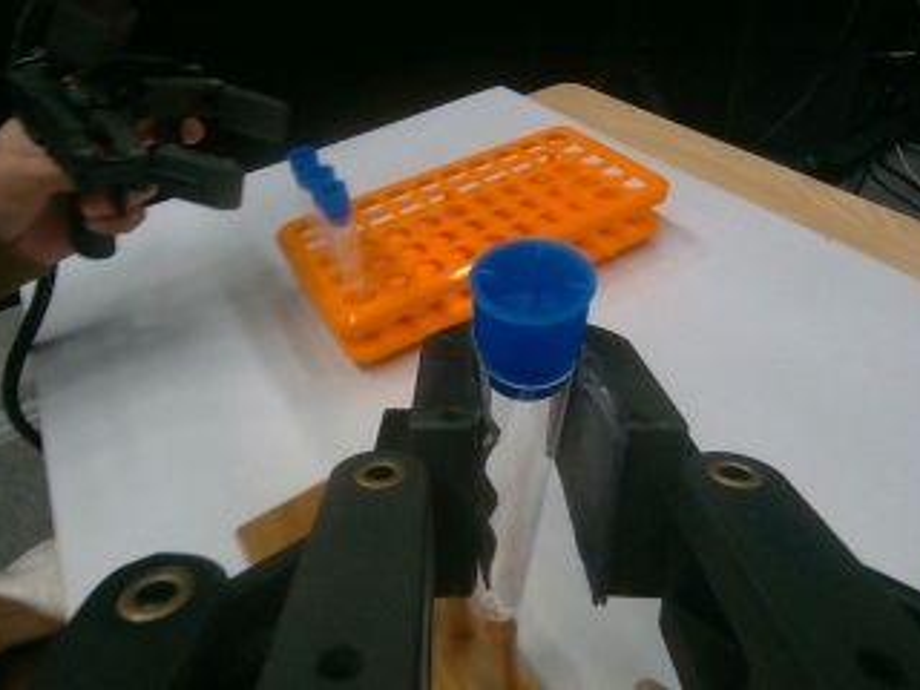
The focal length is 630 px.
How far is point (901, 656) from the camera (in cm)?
4.5
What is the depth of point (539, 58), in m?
1.484
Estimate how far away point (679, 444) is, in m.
0.073
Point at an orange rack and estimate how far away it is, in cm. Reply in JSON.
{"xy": [550, 185], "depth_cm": 42.7}
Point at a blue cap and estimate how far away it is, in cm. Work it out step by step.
Pixel: (533, 274)
Edge pixels: (531, 240), (531, 398)
Span in pixels = 398 - 240 = 158 px
Physical span ≈ 1.9 cm
Distance from the camera = focal length * physical span / span in pixels = 630 * 1.9 / 158 = 7.6 cm
